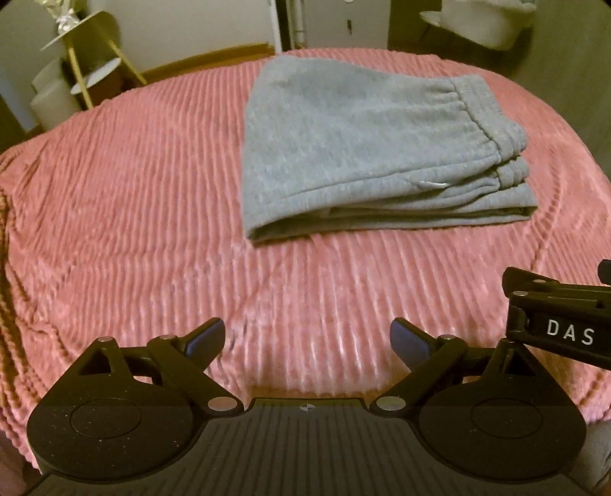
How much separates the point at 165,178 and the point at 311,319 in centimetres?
25.4

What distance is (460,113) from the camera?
272 mm

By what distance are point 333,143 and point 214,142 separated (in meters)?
0.18

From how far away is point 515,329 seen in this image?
0.09 metres

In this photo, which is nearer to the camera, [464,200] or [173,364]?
[173,364]

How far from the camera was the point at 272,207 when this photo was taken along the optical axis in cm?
23.7

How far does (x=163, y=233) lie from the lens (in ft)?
0.94

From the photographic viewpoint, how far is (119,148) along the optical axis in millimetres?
372

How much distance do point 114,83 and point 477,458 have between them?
2125 mm

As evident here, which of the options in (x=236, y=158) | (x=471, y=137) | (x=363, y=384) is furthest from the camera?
(x=236, y=158)

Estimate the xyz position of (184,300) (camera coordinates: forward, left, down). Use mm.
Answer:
(253, 119, 43)

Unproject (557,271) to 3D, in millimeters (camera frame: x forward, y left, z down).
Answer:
(247, -291, 19)

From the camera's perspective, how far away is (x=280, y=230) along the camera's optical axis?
26.8 centimetres

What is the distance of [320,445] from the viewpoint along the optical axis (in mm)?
49

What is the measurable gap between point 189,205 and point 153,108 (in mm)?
263

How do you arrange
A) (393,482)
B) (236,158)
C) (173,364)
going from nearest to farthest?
(393,482)
(173,364)
(236,158)

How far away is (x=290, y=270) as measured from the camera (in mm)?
261

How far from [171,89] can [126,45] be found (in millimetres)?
1624

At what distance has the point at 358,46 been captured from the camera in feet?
3.75

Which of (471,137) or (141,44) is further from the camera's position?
(141,44)

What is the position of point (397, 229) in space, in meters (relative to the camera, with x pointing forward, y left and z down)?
(0.274, -0.085, -0.025)

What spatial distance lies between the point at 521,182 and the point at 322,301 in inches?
10.46
